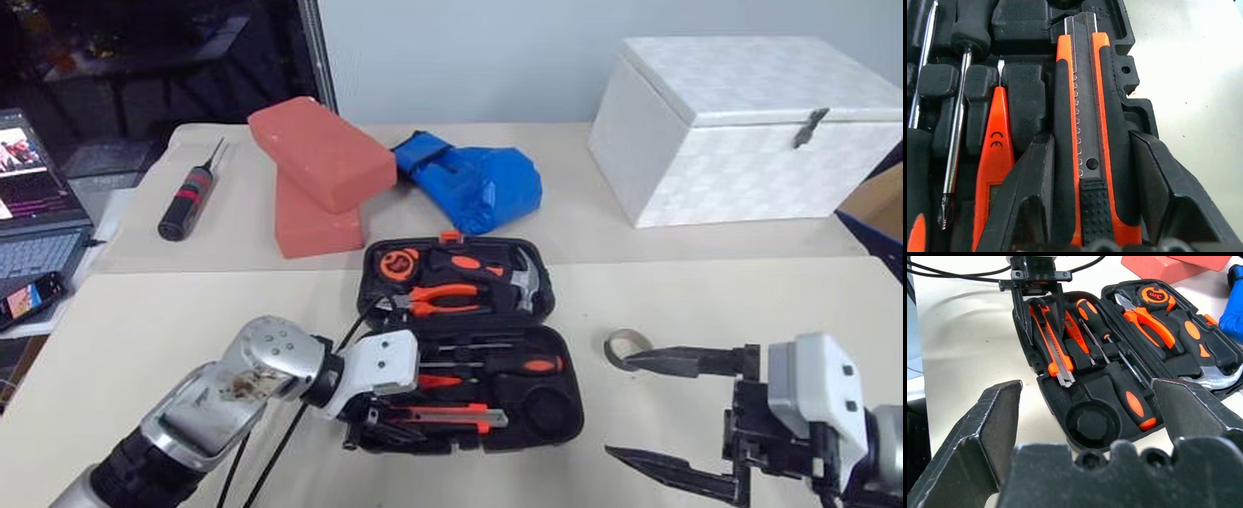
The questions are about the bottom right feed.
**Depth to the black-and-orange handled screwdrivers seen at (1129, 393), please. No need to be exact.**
9 in

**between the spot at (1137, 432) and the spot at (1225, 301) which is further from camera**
the spot at (1225, 301)

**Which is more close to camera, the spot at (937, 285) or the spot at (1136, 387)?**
the spot at (1136, 387)

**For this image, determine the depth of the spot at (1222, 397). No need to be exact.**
10 in

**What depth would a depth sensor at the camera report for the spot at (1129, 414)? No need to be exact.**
9 in

